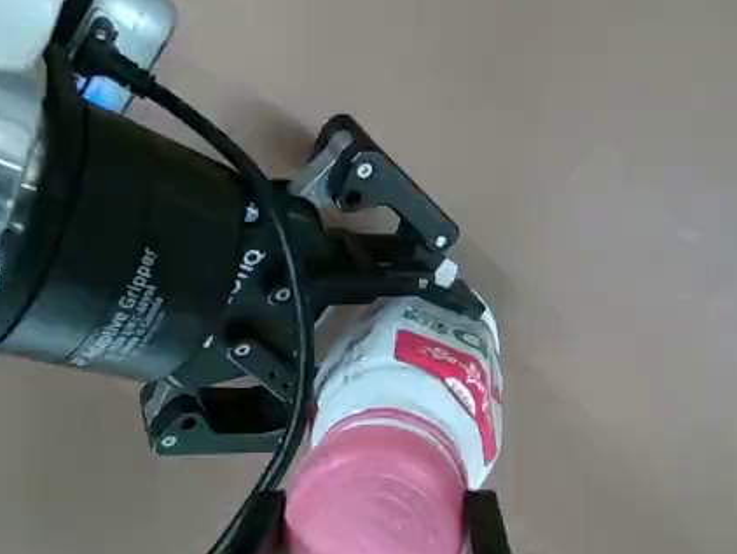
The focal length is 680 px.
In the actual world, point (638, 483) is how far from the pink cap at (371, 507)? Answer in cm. 24.5
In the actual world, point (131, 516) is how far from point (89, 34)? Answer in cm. 25.6
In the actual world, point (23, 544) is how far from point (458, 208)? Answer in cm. 29.7
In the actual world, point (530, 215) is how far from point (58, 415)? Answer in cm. 26.7
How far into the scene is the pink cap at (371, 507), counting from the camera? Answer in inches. 5.6
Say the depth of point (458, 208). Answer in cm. 33.2
